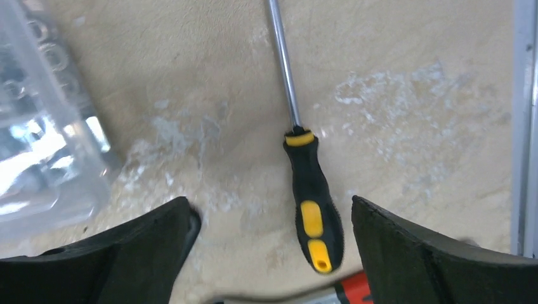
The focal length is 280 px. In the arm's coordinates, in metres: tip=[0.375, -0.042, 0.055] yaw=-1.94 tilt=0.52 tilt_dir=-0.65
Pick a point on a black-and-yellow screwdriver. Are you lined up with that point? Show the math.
Black-and-yellow screwdriver: at (308, 190)
Where the gripper would land: (263, 179)
Offset right in the picture ≈ 0.025 m
Offset up in the picture ≈ 0.000 m
Picture right, in the arm's axes = (cos(yaw), sin(yaw)) = (cos(-1.94), sin(-1.94)) = (-0.361, -0.933)
Picture up, in the arm's axes = (-sin(yaw), cos(yaw)) = (0.933, -0.361)
Move = offset right × picture right + offset up × picture up = 0.025 × (-0.361, -0.933) + 0.000 × (0.933, -0.361) = (-0.009, -0.023) m
Target = tip + move = (0.375, -0.042) + (-0.009, -0.023) = (0.366, -0.065) m
Length of the move = √((-0.009)² + (-0.023)²) = 0.025 m
Lined up (within 0.02 m)? 0.025 ≥ 0.02, so no
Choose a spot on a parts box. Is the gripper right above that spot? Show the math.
Parts box: at (38, 139)
Where the gripper would land: (263, 179)
Offset right in the picture ≈ -0.105 m
Offset up in the picture ≈ 0.040 m
Picture right, in the arm's axes = (cos(yaw), sin(yaw)) = (cos(-1.94), sin(-1.94)) = (-0.361, -0.933)
Picture up, in the arm's axes = (-sin(yaw), cos(yaw)) = (0.933, -0.361)
Move = offset right × picture right + offset up × picture up = -0.105 × (-0.361, -0.933) + 0.040 × (0.933, -0.361) = (0.075, 0.084) m
Target = tip + move = (0.375, -0.042) + (0.075, 0.084) = (0.450, 0.042) m
Length of the move = √(0.075² + 0.084²) = 0.113 m
Lined up (within 0.02 m)? 0.113 ≥ 0.02, so no
